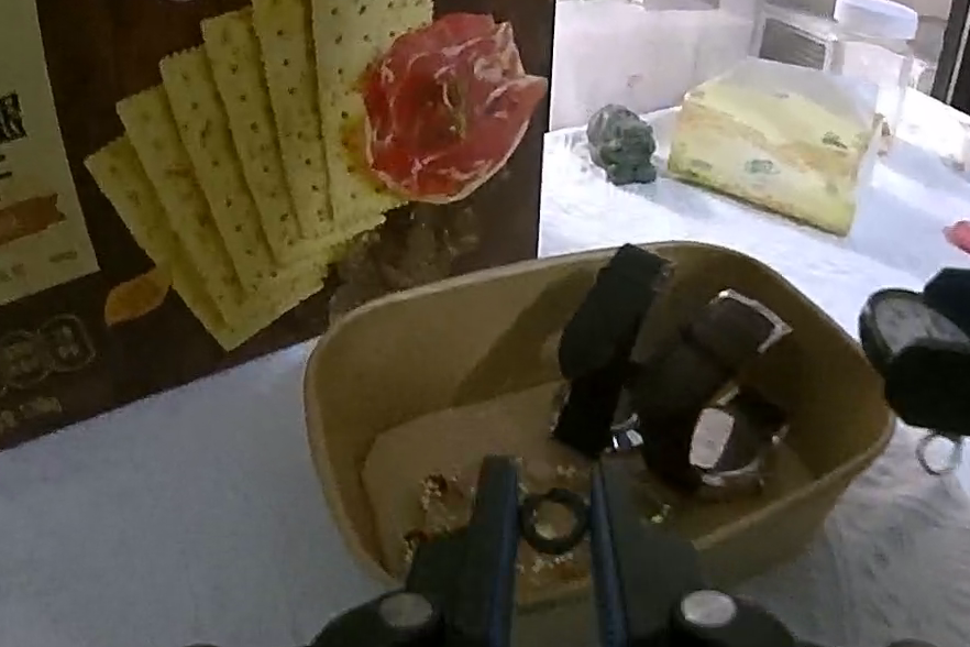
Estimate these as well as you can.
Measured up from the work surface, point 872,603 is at 0 inches.
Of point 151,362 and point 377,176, point 377,176 is higher.
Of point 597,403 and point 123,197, point 597,403 is lower.
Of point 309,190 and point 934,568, point 934,568 is lower.
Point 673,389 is 2 inches above the work surface.
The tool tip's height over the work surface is 3 inches.
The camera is 7 inches above the work surface.
